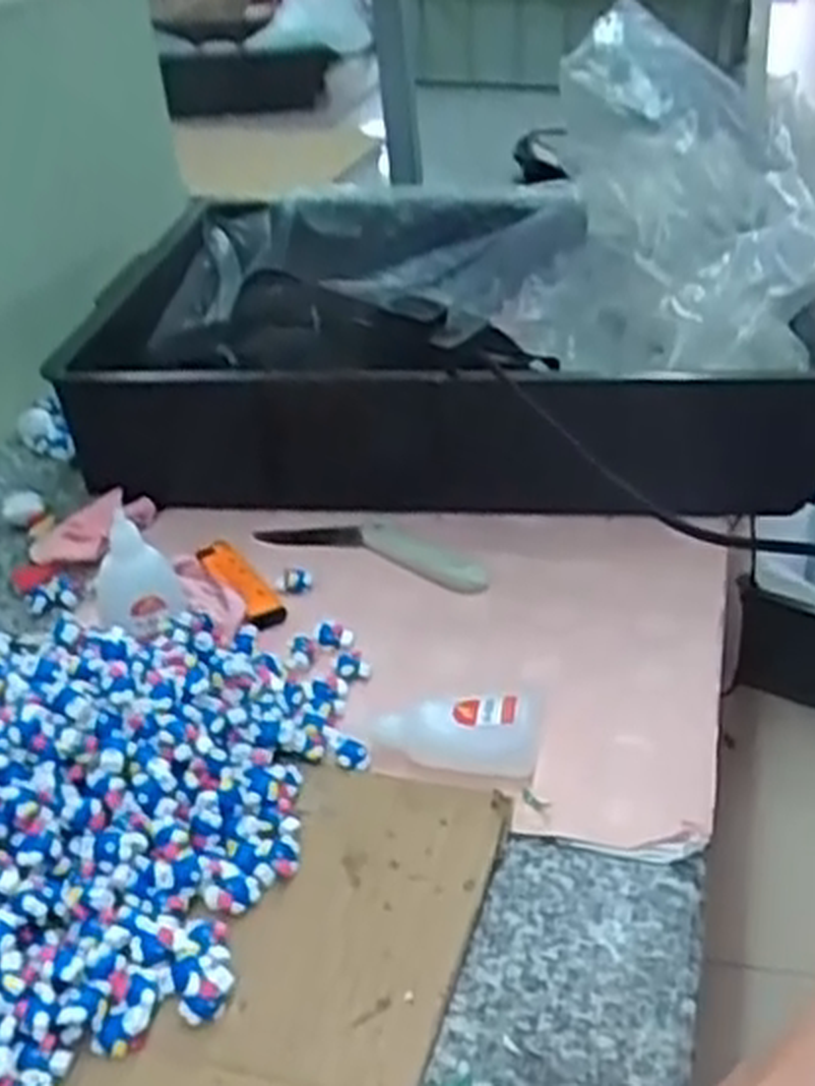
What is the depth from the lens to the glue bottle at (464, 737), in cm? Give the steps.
Edges: (368, 736), (538, 736)
Real size across the line of sight ~ 8.0 cm
Size in the image = 538 - 368 = 170 px
Focal length ~ 1150 px
Depth = focal length * real size / size in the image = 1150 * 8.0 / 170 = 54.1 cm
